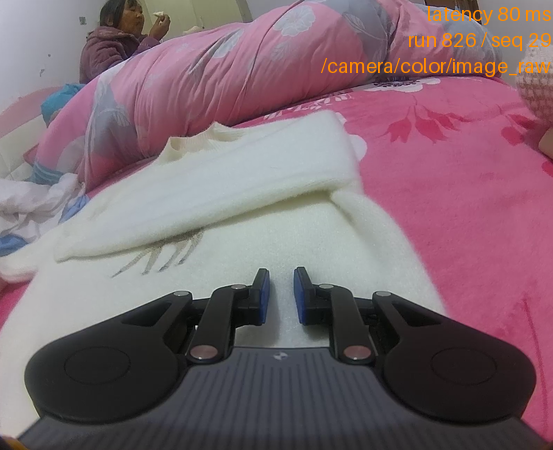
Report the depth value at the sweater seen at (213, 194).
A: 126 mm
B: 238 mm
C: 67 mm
B
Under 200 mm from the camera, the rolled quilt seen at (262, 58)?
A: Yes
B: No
B
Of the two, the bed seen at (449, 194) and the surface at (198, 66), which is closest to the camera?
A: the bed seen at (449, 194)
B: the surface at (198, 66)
A
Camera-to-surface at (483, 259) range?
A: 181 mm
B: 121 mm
B
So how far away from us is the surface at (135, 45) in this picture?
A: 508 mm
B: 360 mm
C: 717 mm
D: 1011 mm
C
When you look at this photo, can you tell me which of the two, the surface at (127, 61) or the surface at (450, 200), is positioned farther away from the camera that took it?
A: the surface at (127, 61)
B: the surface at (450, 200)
A
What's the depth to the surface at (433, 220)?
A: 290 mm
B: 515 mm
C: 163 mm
C
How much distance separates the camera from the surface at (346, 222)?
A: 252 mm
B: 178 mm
B
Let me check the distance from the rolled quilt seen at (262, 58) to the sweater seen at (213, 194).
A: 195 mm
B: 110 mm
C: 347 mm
C
